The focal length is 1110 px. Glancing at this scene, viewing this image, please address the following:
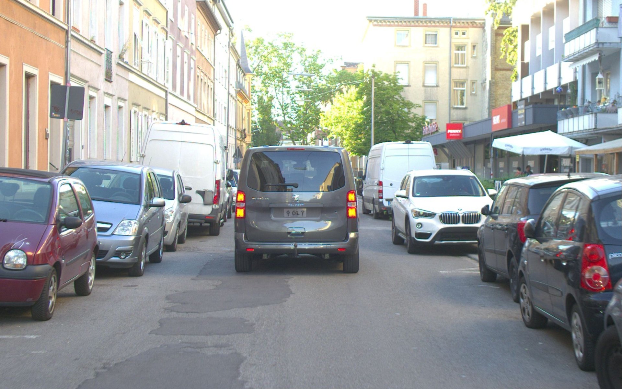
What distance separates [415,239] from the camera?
2160cm

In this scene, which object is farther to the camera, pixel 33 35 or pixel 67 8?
pixel 67 8

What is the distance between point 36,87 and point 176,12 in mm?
23887

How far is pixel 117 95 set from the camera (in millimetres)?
34698

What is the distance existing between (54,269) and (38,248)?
276 mm

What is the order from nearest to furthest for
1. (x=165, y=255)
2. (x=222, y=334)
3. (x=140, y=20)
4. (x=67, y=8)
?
(x=222, y=334)
(x=165, y=255)
(x=67, y=8)
(x=140, y=20)

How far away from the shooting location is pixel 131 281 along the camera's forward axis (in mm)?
15680

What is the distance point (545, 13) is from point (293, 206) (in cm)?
6593

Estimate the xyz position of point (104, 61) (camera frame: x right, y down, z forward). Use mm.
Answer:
(-5997, -3749, 32552)

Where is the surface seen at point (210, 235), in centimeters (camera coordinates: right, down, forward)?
(-239, 108, 2697)

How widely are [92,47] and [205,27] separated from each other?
32.0m

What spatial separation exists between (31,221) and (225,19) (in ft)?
191

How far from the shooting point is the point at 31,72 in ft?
80.5

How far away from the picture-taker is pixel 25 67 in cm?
2383

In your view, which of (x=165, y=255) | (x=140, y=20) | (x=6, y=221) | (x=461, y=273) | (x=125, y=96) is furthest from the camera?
(x=140, y=20)

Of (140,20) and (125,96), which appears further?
(140,20)

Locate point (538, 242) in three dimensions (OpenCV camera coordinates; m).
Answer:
(2.21, 0.49, 10.65)

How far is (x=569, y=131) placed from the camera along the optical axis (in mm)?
42185

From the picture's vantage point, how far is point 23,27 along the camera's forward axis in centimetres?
2379

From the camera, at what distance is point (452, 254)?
21.2 m

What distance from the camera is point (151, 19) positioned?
4185cm

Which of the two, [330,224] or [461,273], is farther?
[461,273]

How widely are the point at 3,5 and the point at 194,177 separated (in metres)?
5.73
